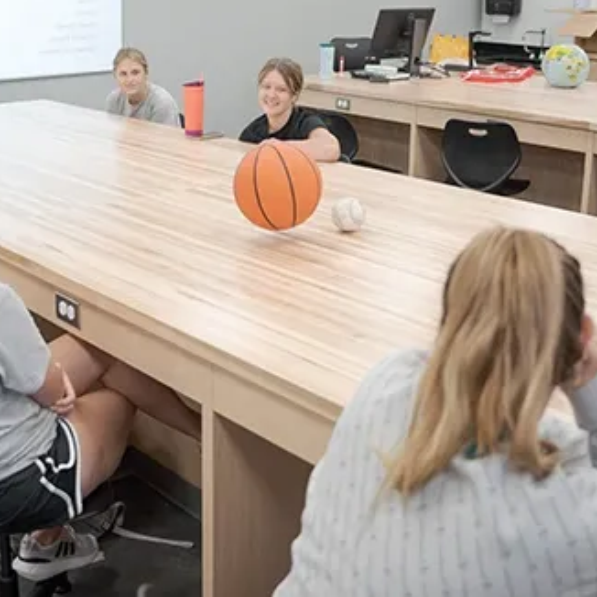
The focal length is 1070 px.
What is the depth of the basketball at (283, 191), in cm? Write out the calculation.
Endpoints: (276, 140), (276, 231)
Physical span ≈ 22.1 cm
Apparent span = 231 − 140 = 91 px
Depth = focal length × physical span / apparent span = 1070 × 22.1 / 91 = 259.9 cm
